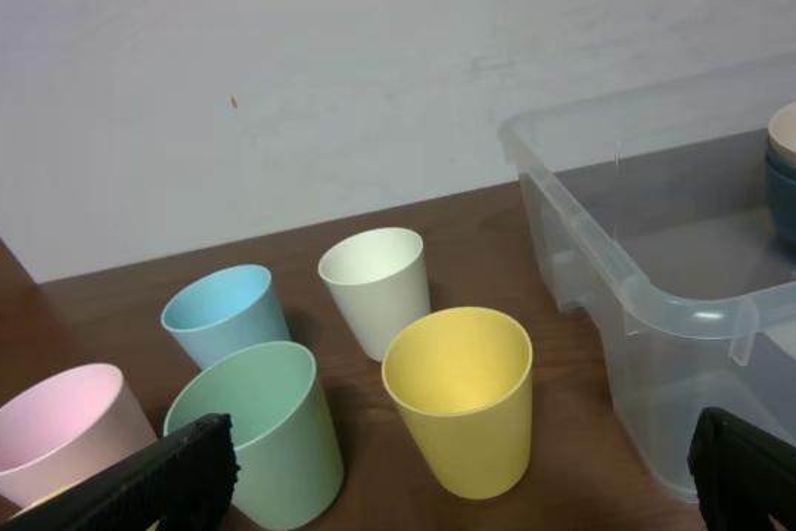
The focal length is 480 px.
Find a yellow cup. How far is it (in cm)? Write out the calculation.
Pixel: (457, 360)
Edges: (456, 309), (456, 493)
Span in pixels = 493 - 309 = 184 px
Real span ≈ 9.8 cm
Distance = focal length · real span / span in pixels = 480 · 9.8 / 184 = 25.6 cm
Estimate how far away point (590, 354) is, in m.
0.333
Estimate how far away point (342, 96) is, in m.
0.538
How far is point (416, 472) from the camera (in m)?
0.280
